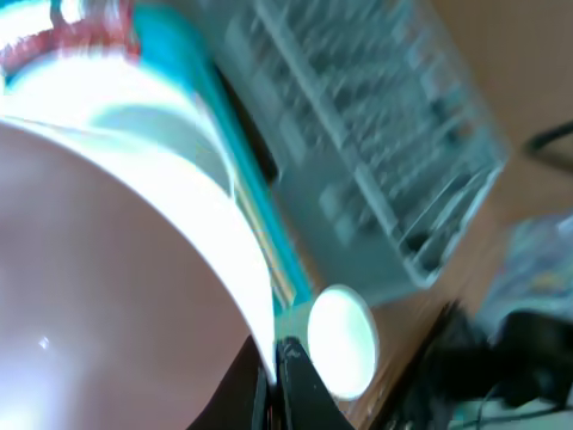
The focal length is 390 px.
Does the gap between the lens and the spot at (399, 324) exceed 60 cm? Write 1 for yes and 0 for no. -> 0
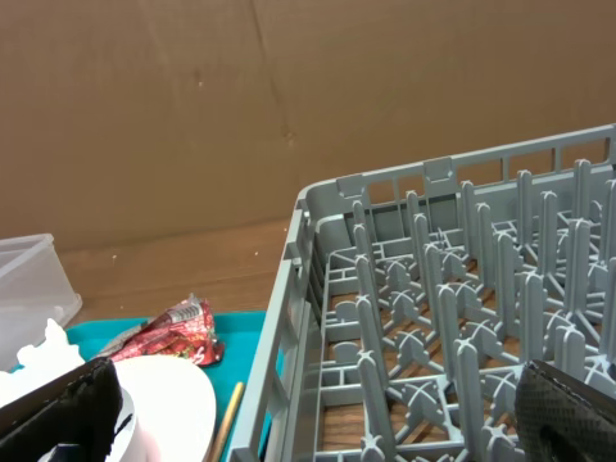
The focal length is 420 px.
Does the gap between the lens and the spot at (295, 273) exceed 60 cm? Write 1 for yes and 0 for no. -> 0
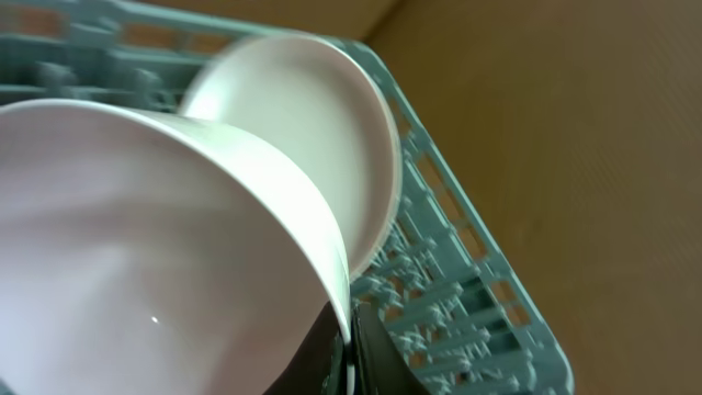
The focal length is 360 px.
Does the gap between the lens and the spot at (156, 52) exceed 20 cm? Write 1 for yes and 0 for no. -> 1
